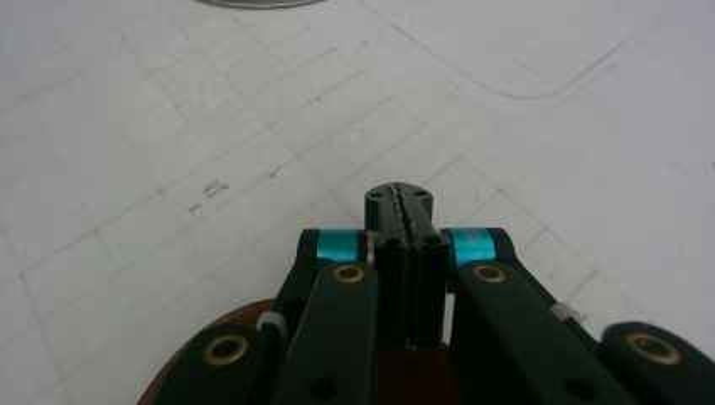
> Give the depth of the surface at (150, 199) relative to the camera. Roughly is fine. Write numbers in words.
Thirteen centimetres.
> The surface at (682, 307) or the surface at (510, 260), farther from camera?
The surface at (682, 307).
> Tell me the distance between the camera and the surface at (584, 39). Roughly is fine. Write numbers in words.
Seventeen centimetres.
> Which lies at a shorter distance from the camera: the surface at (643, 188) or the surface at (618, 44)?
The surface at (643, 188).
> Estimate depth: the surface at (235, 53). Roughly is fine. Write numbers in words.
Sixteen centimetres.
> How distant is the surface at (643, 188) from the surface at (618, 44)? Roughly is fine. Write numbers in words.
Eight centimetres.
